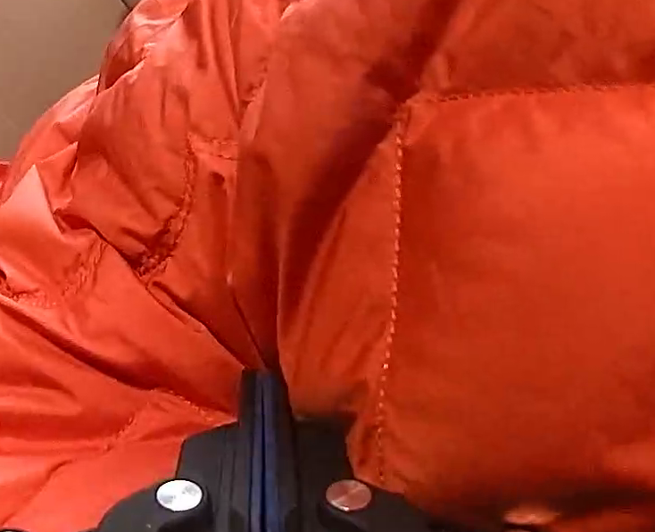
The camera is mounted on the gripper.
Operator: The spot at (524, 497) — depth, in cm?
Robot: It's roughly 7.5cm from the lens.
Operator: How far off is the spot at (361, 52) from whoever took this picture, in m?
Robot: 0.084m or so.
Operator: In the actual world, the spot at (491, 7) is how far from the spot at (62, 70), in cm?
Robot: About 154.1cm, straight-line.
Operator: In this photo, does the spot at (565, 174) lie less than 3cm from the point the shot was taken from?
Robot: no
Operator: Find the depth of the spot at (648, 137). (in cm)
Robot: About 6.3cm from the camera.
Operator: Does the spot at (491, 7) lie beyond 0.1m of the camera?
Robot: no
